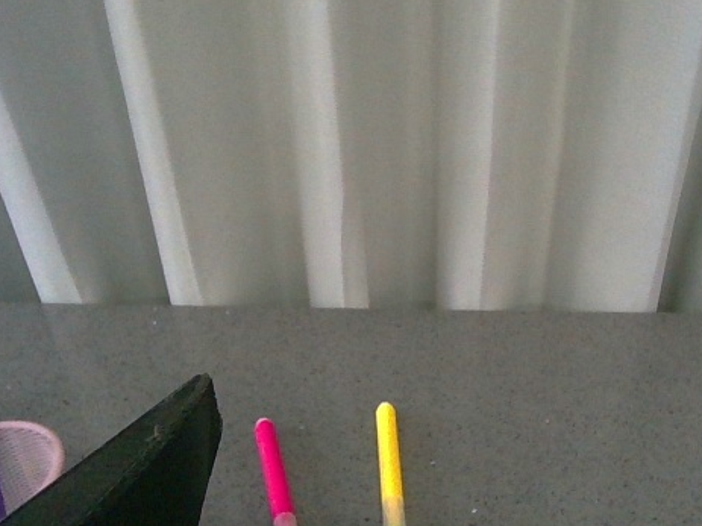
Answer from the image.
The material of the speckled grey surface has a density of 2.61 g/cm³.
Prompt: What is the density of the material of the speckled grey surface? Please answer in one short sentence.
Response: The density of the material is 2.61 g/cm³.

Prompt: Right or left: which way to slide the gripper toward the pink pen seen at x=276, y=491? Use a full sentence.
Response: To reach the pink pen seen at x=276, y=491, the hand has to go left.

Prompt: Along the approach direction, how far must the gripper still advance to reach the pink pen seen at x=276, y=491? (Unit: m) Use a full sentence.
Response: Only counting the approach direction, the pink pen seen at x=276, y=491 is forward of the fingertip plane by 0.208 m.

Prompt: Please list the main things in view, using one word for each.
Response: Curtain, surface, container, sticks, block

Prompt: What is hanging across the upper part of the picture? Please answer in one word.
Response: Curtain

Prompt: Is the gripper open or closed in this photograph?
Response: It cannot be determined from this photograph whether the gripper is open or closed.

